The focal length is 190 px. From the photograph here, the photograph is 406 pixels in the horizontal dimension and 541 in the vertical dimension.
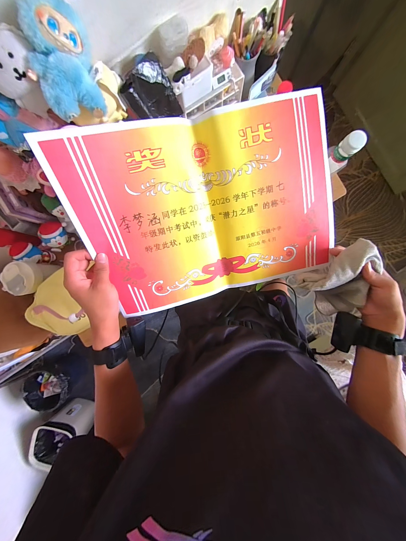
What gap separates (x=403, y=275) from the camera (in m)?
1.398

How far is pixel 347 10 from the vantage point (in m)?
1.072

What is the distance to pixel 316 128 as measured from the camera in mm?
301

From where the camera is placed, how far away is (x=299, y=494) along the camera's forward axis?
0.470 feet

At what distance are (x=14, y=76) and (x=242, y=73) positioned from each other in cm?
50.0

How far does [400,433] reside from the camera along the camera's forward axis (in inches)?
11.10

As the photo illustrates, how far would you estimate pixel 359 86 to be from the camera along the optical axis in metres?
1.262

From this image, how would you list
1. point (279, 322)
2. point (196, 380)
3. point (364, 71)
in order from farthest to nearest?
point (364, 71)
point (279, 322)
point (196, 380)

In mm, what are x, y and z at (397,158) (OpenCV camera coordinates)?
(1327, -763, 1311)

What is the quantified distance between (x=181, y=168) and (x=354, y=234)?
1.605 meters

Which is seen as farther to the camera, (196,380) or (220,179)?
(220,179)

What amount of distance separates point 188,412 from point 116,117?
0.513 m

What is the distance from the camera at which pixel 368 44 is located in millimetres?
1105

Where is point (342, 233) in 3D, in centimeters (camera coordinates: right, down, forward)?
(104.1, -27.9, 143.5)

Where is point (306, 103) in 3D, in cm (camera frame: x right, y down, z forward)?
(15.6, -25.1, 28.9)

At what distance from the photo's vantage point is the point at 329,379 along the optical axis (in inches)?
11.84

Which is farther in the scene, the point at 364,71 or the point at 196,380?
the point at 364,71

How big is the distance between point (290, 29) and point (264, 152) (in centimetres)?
49.8

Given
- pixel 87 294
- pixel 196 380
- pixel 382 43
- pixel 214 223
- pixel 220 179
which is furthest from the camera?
pixel 382 43

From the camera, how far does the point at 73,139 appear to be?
0.715 feet

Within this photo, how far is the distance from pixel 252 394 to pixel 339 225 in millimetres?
1630

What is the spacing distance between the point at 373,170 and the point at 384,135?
213 mm

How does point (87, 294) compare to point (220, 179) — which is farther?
point (220, 179)
